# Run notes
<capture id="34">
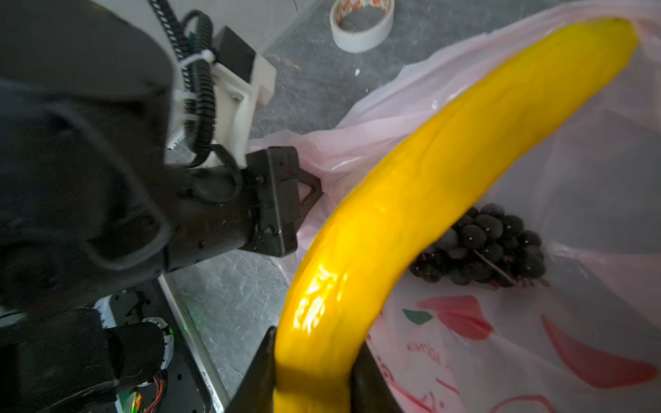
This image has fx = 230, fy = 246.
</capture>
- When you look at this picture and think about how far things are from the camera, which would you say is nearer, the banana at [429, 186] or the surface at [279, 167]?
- The banana at [429, 186].
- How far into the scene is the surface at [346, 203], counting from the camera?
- 6.7 cm.
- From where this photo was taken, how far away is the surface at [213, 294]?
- 29.9 cm.
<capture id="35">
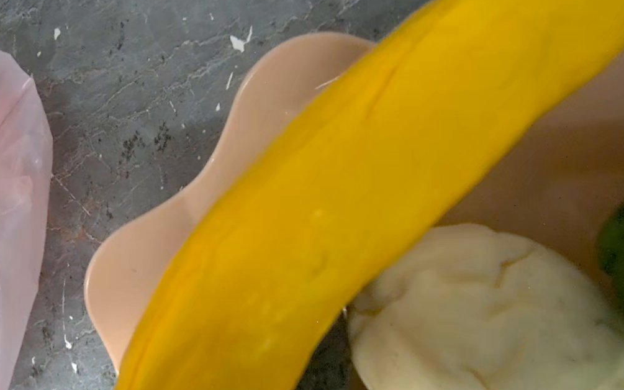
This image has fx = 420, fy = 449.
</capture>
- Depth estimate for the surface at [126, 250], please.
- 14.2 cm.
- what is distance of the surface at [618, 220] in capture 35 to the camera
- 14.2 cm.
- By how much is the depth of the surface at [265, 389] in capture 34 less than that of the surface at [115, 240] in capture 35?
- 7.3 cm.
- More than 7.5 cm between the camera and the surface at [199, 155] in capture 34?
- Yes.
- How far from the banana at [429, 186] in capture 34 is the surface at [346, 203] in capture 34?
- 2.3 cm.
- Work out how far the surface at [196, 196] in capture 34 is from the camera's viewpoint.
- 12.9 cm.
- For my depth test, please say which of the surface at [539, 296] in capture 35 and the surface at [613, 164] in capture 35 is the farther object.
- The surface at [613, 164] in capture 35.
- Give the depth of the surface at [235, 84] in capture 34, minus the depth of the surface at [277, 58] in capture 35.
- 2.3 cm.
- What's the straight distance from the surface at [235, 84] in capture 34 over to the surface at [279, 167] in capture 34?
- 6.4 cm.
